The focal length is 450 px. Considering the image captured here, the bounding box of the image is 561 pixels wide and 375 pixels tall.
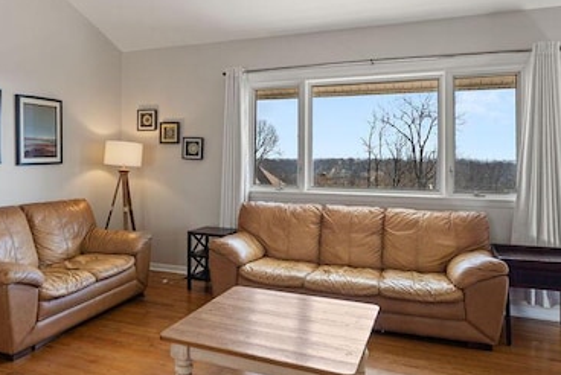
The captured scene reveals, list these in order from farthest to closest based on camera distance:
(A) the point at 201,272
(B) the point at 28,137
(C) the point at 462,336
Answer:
(A) the point at 201,272, (B) the point at 28,137, (C) the point at 462,336

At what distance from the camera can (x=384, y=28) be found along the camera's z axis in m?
4.19

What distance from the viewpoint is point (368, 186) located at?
444 centimetres

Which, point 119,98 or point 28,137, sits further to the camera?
point 119,98

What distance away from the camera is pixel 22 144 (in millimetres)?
3764

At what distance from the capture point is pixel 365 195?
14.3 feet

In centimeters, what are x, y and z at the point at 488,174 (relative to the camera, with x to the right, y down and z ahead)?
(177, -11, 409)

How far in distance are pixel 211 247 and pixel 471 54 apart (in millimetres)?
2739

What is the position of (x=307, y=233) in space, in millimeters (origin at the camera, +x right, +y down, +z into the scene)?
(222, 415, 4065)

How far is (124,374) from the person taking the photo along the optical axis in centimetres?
258

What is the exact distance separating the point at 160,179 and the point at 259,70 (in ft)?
5.33

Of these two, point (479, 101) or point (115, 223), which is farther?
point (115, 223)

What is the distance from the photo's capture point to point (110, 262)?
361cm

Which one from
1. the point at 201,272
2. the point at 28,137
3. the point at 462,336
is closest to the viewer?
the point at 462,336

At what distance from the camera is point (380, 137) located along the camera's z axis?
14.4ft

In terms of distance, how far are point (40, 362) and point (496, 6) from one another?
4.27 m

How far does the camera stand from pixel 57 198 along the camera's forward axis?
13.8 ft

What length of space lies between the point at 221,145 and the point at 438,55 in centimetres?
220

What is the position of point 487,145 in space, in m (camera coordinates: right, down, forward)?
(1.76, -0.37, 4.09)

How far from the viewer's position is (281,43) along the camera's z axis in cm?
452

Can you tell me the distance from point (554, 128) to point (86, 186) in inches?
169

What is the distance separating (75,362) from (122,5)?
326 cm

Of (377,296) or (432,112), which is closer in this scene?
(377,296)
